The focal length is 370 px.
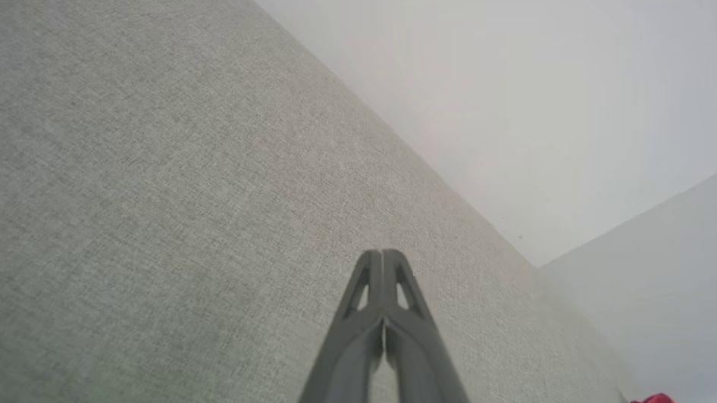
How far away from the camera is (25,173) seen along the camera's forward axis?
0.15 m

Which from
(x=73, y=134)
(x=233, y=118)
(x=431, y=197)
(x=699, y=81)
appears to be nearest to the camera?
(x=73, y=134)

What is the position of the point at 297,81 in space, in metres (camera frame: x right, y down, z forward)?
(-0.053, -0.106, 0.329)

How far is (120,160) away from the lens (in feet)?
0.58

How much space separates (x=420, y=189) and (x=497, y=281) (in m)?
0.12

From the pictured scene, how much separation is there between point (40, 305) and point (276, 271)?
9.4 cm

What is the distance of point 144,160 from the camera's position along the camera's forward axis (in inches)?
7.26

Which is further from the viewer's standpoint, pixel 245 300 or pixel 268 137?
pixel 268 137

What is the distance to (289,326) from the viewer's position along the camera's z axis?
0.19m

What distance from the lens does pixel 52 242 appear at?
0.14 meters

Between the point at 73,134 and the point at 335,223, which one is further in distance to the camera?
the point at 335,223

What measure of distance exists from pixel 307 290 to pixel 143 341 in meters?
0.08

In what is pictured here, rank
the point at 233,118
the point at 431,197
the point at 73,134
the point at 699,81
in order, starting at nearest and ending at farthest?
the point at 73,134, the point at 233,118, the point at 431,197, the point at 699,81

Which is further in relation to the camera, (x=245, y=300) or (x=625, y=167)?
(x=625, y=167)

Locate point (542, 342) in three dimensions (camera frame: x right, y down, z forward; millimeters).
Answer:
(183, 141, 356)

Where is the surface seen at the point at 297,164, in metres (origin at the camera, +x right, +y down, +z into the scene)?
(-0.041, -0.025, 0.256)

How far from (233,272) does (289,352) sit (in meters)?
0.05

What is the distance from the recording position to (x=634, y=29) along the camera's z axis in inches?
18.92

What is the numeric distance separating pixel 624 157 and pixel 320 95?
1.815 ft

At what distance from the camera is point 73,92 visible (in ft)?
0.59

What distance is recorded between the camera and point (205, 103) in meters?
0.23

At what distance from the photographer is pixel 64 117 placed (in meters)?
0.17

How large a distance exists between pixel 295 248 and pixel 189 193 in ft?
0.20
